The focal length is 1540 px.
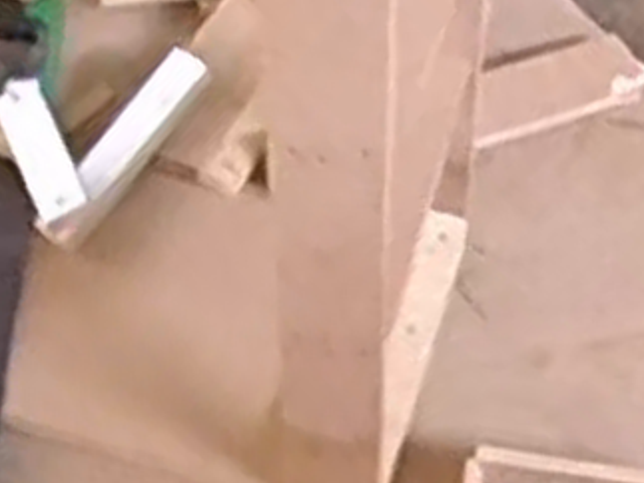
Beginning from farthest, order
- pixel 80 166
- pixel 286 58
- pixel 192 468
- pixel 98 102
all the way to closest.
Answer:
pixel 98 102, pixel 80 166, pixel 192 468, pixel 286 58

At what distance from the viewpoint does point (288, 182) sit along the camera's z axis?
0.629 meters

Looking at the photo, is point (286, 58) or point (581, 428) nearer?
point (286, 58)

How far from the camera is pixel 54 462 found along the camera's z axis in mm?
814

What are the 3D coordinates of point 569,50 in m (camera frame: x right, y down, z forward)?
(0.163, -0.126, 1.028)

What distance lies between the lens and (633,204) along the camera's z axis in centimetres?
93.3

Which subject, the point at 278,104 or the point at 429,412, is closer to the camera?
the point at 278,104

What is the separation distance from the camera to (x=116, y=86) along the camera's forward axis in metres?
1.011

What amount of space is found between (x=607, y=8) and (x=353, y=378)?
1667mm

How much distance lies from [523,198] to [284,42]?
38.7cm

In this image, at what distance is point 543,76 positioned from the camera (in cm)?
100.7

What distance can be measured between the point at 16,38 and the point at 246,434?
0.350m

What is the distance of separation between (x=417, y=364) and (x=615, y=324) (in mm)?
119

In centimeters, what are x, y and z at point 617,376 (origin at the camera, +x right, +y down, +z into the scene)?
(16.3, 7.4, 86.3)

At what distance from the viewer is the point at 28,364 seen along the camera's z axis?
0.847 metres

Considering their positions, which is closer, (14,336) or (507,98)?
(14,336)

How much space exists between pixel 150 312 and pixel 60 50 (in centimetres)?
23.2

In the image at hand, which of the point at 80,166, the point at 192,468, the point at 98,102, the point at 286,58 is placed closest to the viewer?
the point at 286,58

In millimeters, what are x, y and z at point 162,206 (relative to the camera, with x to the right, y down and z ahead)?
(-96, -21, 926)

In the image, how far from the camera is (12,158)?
91.1 cm

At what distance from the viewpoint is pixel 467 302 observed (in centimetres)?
90.2

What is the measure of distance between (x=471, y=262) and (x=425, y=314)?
2.92 inches

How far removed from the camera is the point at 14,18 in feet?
3.381
